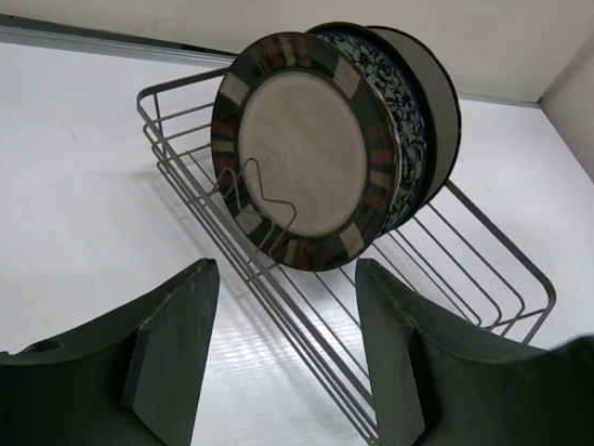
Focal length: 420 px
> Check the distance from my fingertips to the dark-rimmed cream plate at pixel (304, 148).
approximately 26.2 centimeters
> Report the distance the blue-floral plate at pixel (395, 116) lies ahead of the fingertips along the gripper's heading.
approximately 21.9 centimeters
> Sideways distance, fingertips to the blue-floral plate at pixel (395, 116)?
8.8 centimeters to the right
